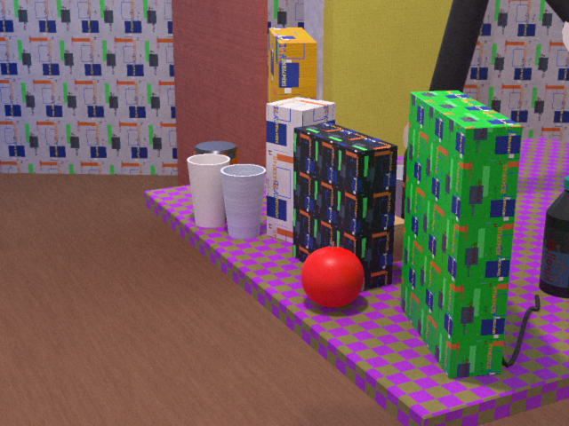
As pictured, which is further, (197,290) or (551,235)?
(197,290)

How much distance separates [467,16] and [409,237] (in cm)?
46.0

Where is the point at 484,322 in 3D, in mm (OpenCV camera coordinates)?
(213, 117, 971)

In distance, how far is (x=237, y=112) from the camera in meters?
3.276

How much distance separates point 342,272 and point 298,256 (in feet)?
0.657

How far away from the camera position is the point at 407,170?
3.615 feet

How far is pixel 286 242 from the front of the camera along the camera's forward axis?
4.556 ft

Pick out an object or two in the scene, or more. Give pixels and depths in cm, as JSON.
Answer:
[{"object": "cup", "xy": [244, 199], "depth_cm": 137.5}]

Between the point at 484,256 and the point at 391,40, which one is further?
the point at 391,40

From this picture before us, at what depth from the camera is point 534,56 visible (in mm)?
4403

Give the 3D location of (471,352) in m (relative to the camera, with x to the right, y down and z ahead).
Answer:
(0.202, 0.151, 0.980)

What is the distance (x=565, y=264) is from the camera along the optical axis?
1.177 meters

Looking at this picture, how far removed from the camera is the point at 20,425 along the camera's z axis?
2.403m

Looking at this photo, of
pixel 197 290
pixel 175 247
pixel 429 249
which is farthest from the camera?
pixel 175 247

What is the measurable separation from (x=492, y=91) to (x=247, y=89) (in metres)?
1.741

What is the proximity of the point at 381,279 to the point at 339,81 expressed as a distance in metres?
1.925

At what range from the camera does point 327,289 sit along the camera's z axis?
1.125m

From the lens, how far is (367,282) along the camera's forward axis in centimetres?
121.1
